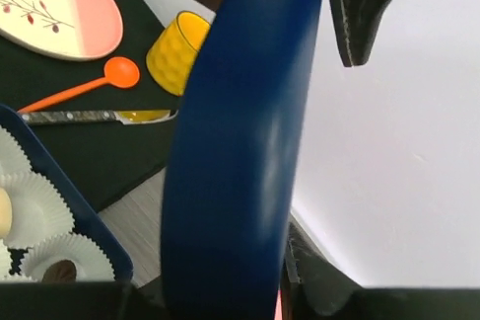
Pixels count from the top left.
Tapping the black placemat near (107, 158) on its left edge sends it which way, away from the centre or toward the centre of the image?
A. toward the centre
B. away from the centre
A. toward the centre
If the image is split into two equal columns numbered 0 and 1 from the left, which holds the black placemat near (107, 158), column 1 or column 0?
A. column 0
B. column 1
A. column 0
